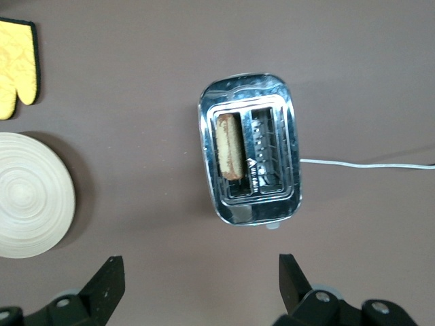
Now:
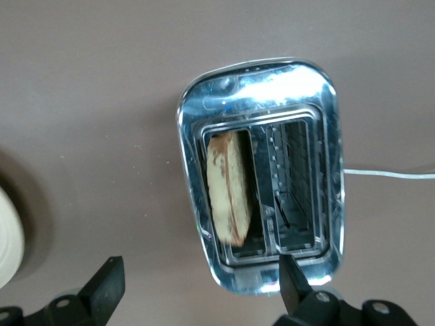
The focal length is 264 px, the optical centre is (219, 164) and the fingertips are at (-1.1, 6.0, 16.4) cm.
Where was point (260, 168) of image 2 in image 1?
[247, 135]
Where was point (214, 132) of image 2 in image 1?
[220, 113]
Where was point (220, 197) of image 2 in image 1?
[223, 143]
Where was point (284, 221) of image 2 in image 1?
[265, 182]
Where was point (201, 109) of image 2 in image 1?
[213, 98]
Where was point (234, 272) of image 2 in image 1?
[231, 207]
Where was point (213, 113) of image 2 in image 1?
[220, 101]
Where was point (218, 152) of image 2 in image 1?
[222, 120]
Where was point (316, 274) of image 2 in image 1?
[284, 209]
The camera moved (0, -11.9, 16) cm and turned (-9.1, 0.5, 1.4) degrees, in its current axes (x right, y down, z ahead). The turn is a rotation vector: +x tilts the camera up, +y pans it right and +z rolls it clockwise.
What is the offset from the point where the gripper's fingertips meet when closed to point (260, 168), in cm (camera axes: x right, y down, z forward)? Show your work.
Same point in image 1: (247, 135)
Lens distortion: small
Without the rotation = (247, 135) rotated by (9.1, -0.5, -1.4) degrees = (244, 91)
Parallax in y = 91 - 168 = -77 px
Pixels from centre = 91 - 164 = -73 px
Depth = (focal length · move down - pixels from centre · move ahead) / parallax = (264 · (-11.9) - (-73) · 16) / (-77) = (-3141.6 - (-1168)) / (-77) = -1973.6 / (-77) = 25.6 cm
Right of the camera = (x - centre x) · depth / focal length = (260 - 219) · 25.6 / 264 = 4.0 cm
Down from the camera = (y - centre y) · depth / focal length = (168 - 164) · 25.6 / 264 = 0.4 cm
From the fingertips = (right, down, depth) - fingertips = (4.0, 0.4, 25.6) - (-1.1, 6.0, 16.4) = (5.1, -5.6, 9.2) cm
Is that point where the fingertips would close? no
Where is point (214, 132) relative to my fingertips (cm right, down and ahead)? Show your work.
Same point in image 1: (220, 113)
Lens distortion: small
Without the rotation = (220, 113) rotated by (9.1, -0.5, -1.4) degrees = (216, 68)
Parallax in y = 68 - 132 = -64 px
Pixels from centre = 68 - 164 = -96 px
Depth = (focal length · move down - pixels from centre · move ahead) / parallax = (264 · (-11.9) - (-96) · 16) / (-64) = (-3141.6 - (-1536)) / (-64) = -1605.6 / (-64) = 25.1 cm
Right of the camera = (x - centre x) · depth / focal length = (214 - 219) · 25.1 / 264 = -0.5 cm
Down from the camera = (y - centre y) · depth / focal length = (132 - 164) · 25.1 / 264 = -3.0 cm
From the fingertips = (right, down, depth) - fingertips = (-0.5, -3.0, 25.1) - (-1.1, 6.0, 16.4) = (0.6, -9.0, 8.7) cm
Is that point where the fingertips would close? no
